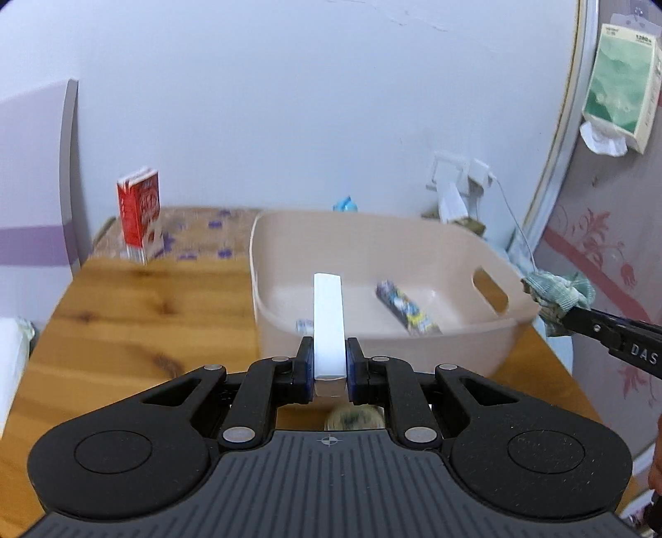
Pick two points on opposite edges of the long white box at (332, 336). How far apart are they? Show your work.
Real size ≈ 1.4 cm
Opposite edges: (313, 338), (345, 336)
Size in the image = √((345 − 313)² + (338 − 336)²) = 32 px
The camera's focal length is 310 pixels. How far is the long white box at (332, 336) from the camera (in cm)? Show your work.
Depth = focal length × real size ÷ size in the image = 310 × 1.4 ÷ 32 = 13.6 cm
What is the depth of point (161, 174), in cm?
53.4
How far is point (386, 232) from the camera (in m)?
0.396
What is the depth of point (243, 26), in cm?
40.7
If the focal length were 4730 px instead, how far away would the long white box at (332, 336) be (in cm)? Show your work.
Depth = focal length × real size ÷ size in the image = 4730 × 1.4 ÷ 32 = 206.9 cm
